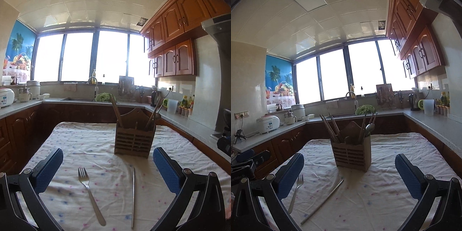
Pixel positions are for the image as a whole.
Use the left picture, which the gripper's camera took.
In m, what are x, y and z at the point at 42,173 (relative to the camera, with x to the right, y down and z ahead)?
(-0.054, 0.044, 0.061)

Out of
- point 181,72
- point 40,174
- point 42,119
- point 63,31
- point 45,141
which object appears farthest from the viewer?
point 63,31

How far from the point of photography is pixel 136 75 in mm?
2085

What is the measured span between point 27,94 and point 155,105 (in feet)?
5.981

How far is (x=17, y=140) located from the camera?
28.91 inches

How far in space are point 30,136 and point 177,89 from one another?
2.138 m

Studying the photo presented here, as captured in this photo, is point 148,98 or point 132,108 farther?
point 148,98

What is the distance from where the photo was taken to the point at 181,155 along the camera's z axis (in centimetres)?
42.0

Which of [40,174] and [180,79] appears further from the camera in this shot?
[180,79]

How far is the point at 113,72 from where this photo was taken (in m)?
2.015

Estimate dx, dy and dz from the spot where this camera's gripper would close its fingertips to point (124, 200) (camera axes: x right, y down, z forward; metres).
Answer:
(0.038, 0.174, 0.082)

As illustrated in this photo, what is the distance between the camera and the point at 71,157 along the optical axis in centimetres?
35.8

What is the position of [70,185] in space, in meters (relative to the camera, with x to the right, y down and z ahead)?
(-0.117, 0.190, 0.232)

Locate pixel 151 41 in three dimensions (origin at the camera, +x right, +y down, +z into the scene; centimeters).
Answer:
(62.0, -121.0, 144.7)

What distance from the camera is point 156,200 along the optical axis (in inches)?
8.18

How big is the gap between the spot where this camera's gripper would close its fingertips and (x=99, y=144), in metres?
0.374

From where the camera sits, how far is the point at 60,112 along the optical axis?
1334 mm

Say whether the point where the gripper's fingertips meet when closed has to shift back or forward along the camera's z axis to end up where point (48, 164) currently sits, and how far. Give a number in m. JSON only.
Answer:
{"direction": "back", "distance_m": 0.058}

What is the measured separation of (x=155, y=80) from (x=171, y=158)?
2.060 meters

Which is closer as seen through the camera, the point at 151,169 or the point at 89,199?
the point at 89,199

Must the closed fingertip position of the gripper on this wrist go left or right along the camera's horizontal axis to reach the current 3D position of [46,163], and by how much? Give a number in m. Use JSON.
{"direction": "left", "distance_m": 0.045}

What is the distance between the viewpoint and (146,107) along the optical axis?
4.581 feet

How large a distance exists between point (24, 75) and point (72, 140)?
200.8cm

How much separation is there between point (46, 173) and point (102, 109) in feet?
4.419

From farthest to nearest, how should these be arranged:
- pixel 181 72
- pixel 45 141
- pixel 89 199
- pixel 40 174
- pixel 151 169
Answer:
pixel 181 72
pixel 45 141
pixel 151 169
pixel 89 199
pixel 40 174

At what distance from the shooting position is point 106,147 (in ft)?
1.511

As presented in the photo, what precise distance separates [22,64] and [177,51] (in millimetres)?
2495
